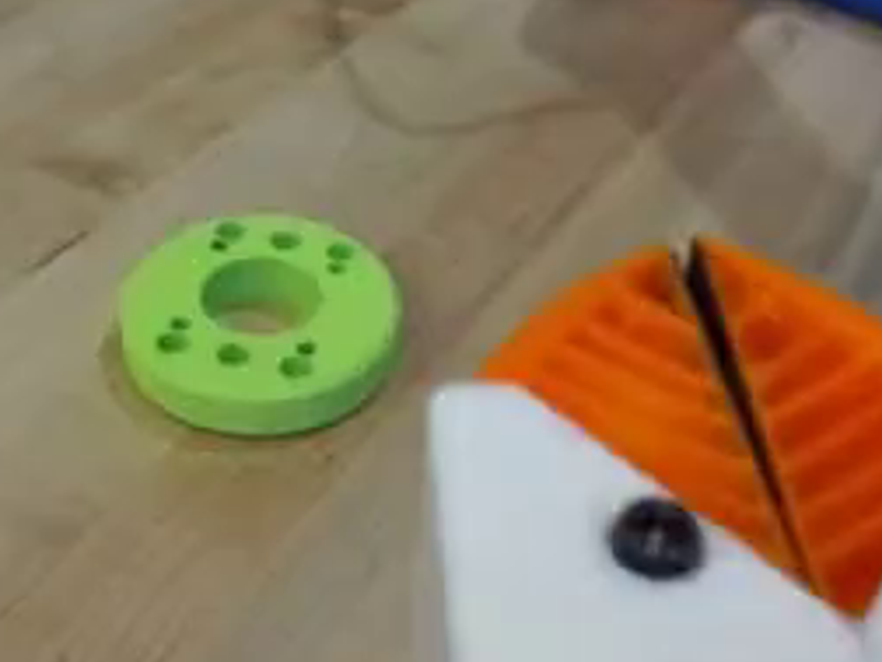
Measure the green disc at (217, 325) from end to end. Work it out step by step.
Physical span ~ 8.4 cm
Edges: (120, 325), (397, 325)
Span in the image = 397 - 120 = 277 px
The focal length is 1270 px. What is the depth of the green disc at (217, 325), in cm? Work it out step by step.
Distance = focal length * physical span / span in the image = 1270 * 8.4 / 277 = 38.5 cm
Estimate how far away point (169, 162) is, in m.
0.49
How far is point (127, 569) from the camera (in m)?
0.34
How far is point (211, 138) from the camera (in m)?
0.50
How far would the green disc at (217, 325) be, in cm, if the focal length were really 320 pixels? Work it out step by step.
Distance = focal length * physical span / span in the image = 320 * 8.4 / 277 = 9.7 cm
